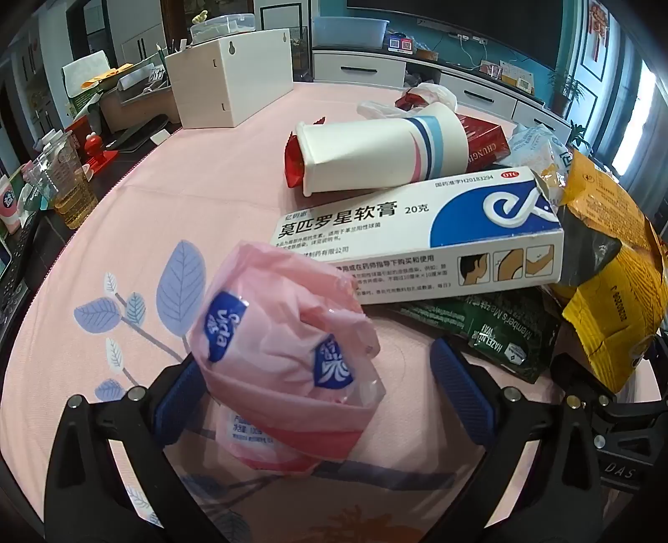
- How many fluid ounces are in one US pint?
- 16 US fluid ounces
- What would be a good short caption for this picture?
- Robot gripper at a cluttered home table
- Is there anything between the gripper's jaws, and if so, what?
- A crumpled pink plastic package with blue labels is between the jaws.
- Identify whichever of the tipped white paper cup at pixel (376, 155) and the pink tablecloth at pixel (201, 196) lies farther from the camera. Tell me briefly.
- I think the pink tablecloth.
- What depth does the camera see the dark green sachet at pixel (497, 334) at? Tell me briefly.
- Estimated at 96 mm.
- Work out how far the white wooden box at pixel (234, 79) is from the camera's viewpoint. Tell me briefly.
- I'd say 223 mm.
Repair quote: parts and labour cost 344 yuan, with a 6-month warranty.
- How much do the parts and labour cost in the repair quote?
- The parts and labour cost 344 yuan.
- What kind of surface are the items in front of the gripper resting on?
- A table with a pink leaf-patterned cloth
